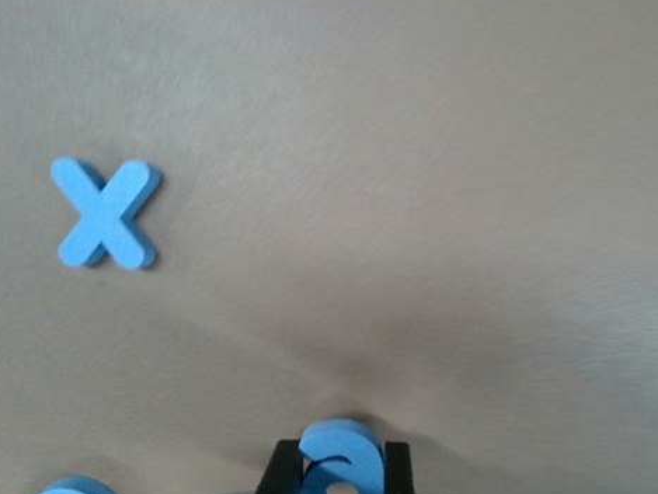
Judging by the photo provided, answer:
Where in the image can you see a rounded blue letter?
(341, 482)

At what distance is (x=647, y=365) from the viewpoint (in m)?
0.160

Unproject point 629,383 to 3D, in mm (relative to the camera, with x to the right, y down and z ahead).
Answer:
(95, 43, 161)

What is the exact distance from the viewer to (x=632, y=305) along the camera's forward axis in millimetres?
160

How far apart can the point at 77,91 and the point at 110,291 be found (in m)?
0.060

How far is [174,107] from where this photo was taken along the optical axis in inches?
6.65

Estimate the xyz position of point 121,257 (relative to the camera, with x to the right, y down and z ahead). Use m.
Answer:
(-0.061, 0.003, 0.165)

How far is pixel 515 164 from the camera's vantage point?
161mm

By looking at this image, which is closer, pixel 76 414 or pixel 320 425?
pixel 320 425

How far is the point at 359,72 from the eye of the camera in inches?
6.43

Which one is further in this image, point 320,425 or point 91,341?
point 91,341

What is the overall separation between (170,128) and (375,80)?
63 mm

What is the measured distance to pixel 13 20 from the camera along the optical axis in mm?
171

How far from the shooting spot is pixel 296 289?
16.9cm

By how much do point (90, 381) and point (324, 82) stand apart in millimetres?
118

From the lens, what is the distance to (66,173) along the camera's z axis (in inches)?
6.52

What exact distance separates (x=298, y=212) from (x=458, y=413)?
0.080m
